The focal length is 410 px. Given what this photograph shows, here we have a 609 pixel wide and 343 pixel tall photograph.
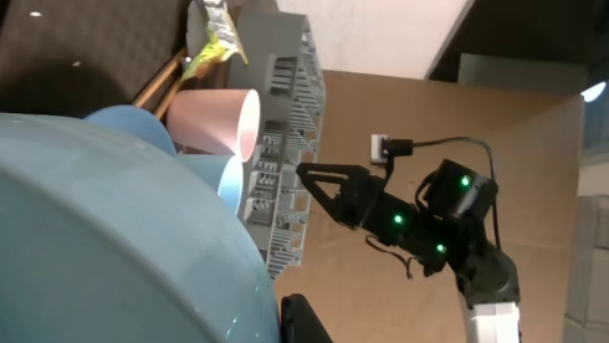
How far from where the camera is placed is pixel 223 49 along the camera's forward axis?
1.389 ft

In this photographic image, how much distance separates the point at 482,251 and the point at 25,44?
1.580 feet

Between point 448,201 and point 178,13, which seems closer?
point 178,13

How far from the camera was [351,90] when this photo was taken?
1168 mm

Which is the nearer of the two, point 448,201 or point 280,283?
point 448,201

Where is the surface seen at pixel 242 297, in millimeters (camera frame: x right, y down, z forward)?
(-11, 22, 69)

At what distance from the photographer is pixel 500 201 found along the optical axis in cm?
109.4

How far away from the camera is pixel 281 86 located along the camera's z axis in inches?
23.30

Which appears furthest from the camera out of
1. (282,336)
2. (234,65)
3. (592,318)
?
(592,318)

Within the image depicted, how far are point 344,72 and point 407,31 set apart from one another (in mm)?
299

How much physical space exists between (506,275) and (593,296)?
126.63 inches

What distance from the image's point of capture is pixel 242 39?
59.8 cm

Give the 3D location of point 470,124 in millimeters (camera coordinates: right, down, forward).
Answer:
(445, -126, 1120)

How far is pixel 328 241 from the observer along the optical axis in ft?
3.727

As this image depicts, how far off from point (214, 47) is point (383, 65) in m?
0.761

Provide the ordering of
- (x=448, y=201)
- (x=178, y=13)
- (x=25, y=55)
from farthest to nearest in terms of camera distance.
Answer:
(x=448, y=201) > (x=178, y=13) > (x=25, y=55)

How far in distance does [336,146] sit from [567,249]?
25.34 inches

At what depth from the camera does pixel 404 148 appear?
1.748 feet

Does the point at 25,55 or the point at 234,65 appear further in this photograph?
the point at 234,65

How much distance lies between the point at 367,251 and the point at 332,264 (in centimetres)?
10.2

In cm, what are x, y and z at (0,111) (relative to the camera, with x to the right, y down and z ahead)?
(-17.2, -3.4, 21.5)

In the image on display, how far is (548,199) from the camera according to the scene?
1.080m

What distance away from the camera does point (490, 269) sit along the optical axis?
1.557 ft
